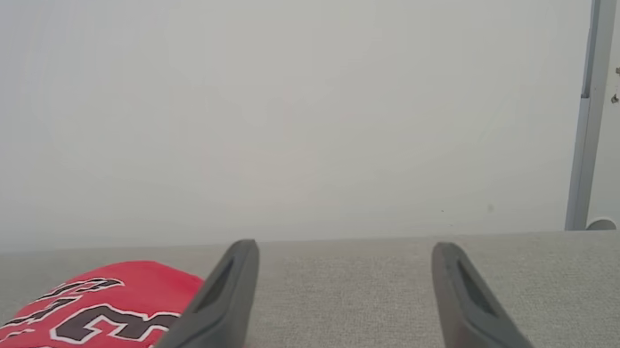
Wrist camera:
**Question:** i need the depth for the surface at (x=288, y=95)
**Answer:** 56.1 cm

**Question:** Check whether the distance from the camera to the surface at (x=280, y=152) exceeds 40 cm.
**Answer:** Yes

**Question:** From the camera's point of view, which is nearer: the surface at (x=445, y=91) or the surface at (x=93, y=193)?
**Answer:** The surface at (x=445, y=91)

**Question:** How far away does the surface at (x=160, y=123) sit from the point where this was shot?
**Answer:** 59.6 cm

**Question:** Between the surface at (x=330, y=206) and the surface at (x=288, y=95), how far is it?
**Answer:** 16.2 cm

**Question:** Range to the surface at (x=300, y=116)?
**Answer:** 56.8 cm

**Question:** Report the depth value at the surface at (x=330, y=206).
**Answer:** 60.9 cm

